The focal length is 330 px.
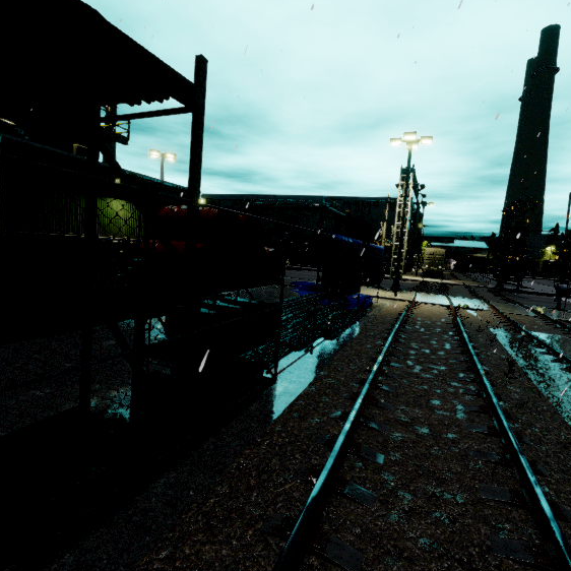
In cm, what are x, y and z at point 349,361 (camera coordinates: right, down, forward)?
(154, 182, 791)

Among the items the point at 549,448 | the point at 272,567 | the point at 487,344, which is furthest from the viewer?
the point at 487,344

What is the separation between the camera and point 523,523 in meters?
3.30

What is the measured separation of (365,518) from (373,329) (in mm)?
8520

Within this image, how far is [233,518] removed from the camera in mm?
3189

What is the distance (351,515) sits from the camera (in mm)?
3257

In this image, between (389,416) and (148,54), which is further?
(389,416)

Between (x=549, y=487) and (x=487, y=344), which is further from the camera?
(x=487, y=344)

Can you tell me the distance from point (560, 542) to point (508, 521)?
1.69ft

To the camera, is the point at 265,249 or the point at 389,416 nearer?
the point at 389,416

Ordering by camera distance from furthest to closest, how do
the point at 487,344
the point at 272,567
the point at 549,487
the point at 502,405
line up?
the point at 487,344 → the point at 502,405 → the point at 549,487 → the point at 272,567

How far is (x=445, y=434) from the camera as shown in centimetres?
486

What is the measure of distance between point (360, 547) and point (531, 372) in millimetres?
7695

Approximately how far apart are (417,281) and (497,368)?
103ft

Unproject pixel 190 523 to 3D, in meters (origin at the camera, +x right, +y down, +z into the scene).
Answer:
(-0.89, 2.24, 3.17)

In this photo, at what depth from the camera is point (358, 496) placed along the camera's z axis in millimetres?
3476

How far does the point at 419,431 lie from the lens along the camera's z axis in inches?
193

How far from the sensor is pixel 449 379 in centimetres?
707

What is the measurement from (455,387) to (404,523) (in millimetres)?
4132

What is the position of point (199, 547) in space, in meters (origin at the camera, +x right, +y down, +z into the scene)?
(-0.73, 2.24, 2.90)

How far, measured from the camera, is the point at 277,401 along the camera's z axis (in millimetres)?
5827

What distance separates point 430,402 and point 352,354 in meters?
2.80

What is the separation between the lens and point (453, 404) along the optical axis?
5.85 meters
